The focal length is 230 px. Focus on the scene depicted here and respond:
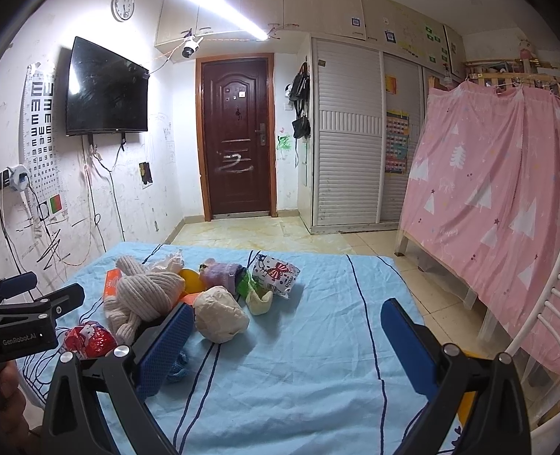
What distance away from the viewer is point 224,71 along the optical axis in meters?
2.131

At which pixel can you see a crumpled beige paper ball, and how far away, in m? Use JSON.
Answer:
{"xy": [219, 315], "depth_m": 0.205}

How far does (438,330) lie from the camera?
99.4cm

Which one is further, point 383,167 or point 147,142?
point 383,167

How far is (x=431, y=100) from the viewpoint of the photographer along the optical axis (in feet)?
4.349

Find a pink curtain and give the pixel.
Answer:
[486, 195]

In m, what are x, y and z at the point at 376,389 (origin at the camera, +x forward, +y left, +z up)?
(0.145, -0.083, -0.139)

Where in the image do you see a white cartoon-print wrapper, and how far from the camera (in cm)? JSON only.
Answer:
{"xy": [276, 274], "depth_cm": 27.9}

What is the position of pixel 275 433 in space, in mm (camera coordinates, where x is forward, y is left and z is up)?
(116, 4, -154)

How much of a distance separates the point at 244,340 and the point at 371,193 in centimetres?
229.1

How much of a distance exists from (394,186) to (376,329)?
7.914ft

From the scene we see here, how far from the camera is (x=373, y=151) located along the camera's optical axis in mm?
2054

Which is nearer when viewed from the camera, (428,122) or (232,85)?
(428,122)

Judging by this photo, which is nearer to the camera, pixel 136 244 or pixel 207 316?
pixel 207 316

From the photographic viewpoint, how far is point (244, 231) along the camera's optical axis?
2.422 metres

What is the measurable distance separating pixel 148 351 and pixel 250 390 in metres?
0.134

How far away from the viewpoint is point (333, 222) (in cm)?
230.5

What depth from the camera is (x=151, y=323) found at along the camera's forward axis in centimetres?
18.3

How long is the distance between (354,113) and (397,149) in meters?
0.635

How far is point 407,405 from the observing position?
0.123m
